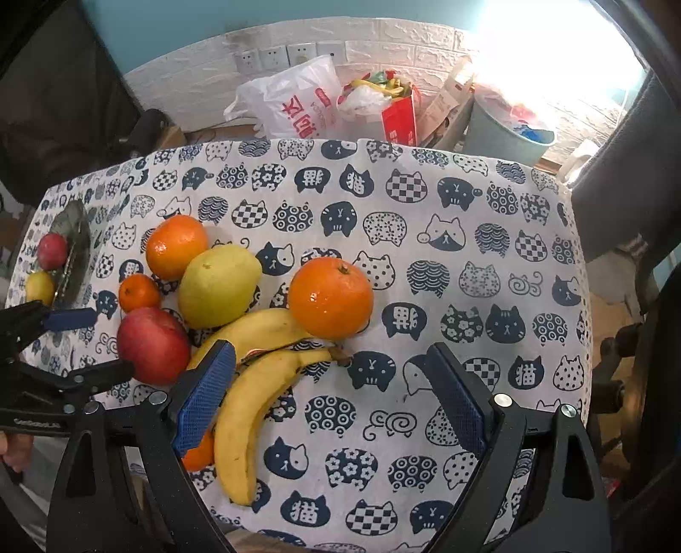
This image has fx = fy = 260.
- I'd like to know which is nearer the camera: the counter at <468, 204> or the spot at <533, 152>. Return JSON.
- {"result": "counter at <468, 204>"}
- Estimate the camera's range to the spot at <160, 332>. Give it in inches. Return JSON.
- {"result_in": 6.7}
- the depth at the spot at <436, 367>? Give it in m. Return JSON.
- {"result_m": 0.097}
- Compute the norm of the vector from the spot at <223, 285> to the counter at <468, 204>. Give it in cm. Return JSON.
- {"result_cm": 23.9}
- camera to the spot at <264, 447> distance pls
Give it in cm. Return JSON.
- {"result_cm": 18.1}
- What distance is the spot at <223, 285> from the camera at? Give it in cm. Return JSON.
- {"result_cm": 18.9}
